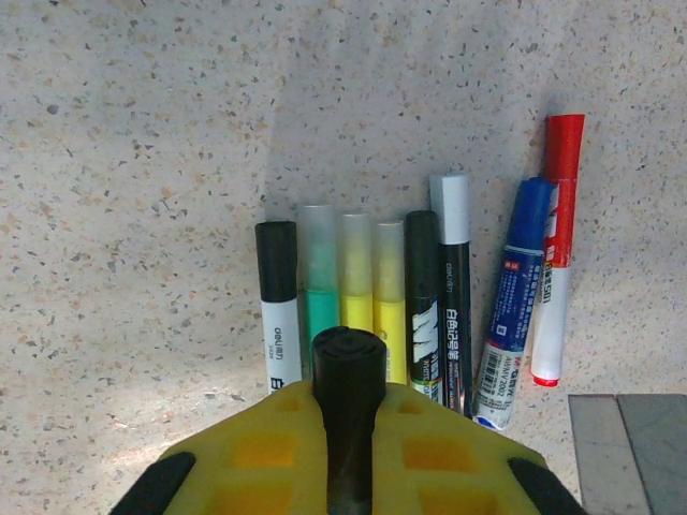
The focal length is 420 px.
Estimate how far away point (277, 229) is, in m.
0.162
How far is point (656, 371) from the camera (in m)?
0.281
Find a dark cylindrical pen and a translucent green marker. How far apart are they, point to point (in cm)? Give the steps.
Dark cylindrical pen: pixel (421, 222), depth ≈ 18.4 cm
Translucent green marker: pixel (316, 219), depth ≈ 16.7 cm
Gap across the image ≈ 4.5 cm
Depth gap = 18.4 - 16.7 = 1.7 cm
Distance = √(gap across the image² + depth gap²) = √(4.5² + 1.7²) = 4.8 cm
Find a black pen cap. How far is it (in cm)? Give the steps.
Pixel: (275, 236)
Opposite edges: (274, 221), (281, 302)
Apparent size = √((281 - 274)² + (302 - 221)²) = 81 px
Physical size ≈ 3.2 cm
Depth = focal length · physical size / apparent size = 420 · 3.2 / 81 = 16.6 cm
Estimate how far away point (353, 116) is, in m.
0.176
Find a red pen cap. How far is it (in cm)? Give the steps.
Pixel: (564, 128)
Opposite edges: (551, 264), (566, 114)
Apparent size = √((566 - 551)² + (264 - 114)²) = 151 px
Physical size ≈ 7.3 cm
Depth = focal length · physical size / apparent size = 420 · 7.3 / 151 = 20.3 cm
